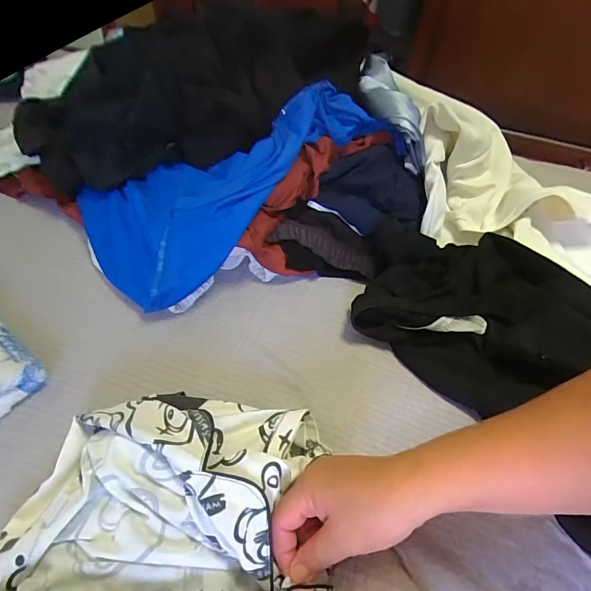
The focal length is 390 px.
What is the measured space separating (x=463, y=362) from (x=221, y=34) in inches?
20.87

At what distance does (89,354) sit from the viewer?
422 millimetres

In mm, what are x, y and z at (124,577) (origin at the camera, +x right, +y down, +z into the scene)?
(-117, 193, 268)

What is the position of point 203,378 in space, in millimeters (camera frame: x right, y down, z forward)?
(-98, 88, 414)

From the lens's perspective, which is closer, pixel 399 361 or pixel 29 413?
pixel 29 413

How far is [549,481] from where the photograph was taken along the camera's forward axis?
0.234m

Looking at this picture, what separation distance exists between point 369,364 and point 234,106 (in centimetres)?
36.6

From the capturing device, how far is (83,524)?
28.6 centimetres

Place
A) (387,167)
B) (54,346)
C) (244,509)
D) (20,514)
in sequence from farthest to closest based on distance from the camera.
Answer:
(387,167) → (54,346) → (20,514) → (244,509)

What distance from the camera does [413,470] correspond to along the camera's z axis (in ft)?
0.826

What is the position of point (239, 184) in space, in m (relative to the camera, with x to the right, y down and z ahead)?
(-0.068, -0.134, 0.469)

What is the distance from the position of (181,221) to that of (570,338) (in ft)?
1.524

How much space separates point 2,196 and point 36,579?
1.691 feet

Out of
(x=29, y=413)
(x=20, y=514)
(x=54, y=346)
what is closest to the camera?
(x=20, y=514)

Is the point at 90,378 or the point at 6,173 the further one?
the point at 6,173

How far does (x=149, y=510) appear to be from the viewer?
0.286 m

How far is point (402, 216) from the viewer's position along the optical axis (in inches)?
21.54

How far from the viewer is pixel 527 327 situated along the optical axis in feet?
1.517

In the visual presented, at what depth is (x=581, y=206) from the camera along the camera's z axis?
54.1 centimetres

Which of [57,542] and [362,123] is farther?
[362,123]

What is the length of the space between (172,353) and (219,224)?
0.505 ft

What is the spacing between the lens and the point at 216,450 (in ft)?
1.066

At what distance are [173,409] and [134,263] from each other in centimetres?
20.3
